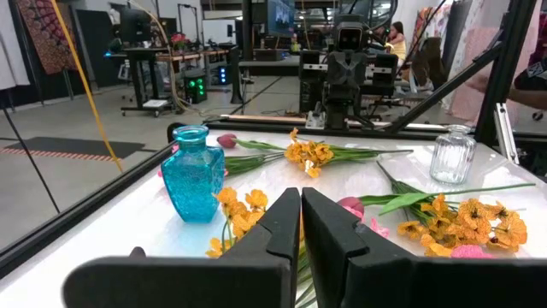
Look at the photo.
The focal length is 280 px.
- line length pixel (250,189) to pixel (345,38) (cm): 35.0
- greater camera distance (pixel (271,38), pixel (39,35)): pixel (39,35)
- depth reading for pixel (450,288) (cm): 3.5
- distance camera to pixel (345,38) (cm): 54.8
